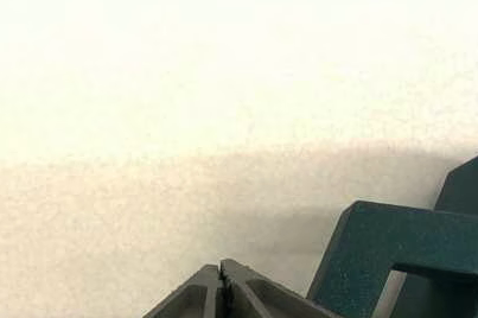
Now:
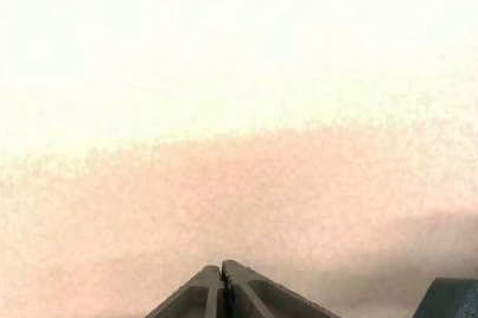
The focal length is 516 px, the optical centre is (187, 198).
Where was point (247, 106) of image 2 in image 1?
[429, 77]
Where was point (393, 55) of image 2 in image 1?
out of view
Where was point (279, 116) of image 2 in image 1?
[462, 89]
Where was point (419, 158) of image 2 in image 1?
out of view
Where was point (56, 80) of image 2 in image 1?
[232, 46]
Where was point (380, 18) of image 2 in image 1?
out of view
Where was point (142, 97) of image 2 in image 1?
[321, 66]
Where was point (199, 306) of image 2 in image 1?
on the gripper
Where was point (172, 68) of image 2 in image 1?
[351, 37]
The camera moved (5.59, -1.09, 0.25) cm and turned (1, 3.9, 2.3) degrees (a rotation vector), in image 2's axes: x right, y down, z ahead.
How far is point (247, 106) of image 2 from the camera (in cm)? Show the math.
In image 1: (429, 77)
Lens distortion: small
Without the rotation = (429, 77) rotated by (-1, -3.9, -2.3) degrees = (382, 81)
Disparity in x = 382 − 247 = 135 px
Pixels from centre = 382 − 187 = 195 px
Depth = (focal length × move right − pixels from centre × move ahead) ÷ disparity = (516 × 5.59 − 195 × 0.25) ÷ 135 = (2884.44 − 48.75) ÷ 135 = 2835.69 ÷ 135 = 21.0 cm
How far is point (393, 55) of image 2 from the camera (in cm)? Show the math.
In image 1: out of view, so can't triangulate
Depth by eye ≈ 20.8 cm
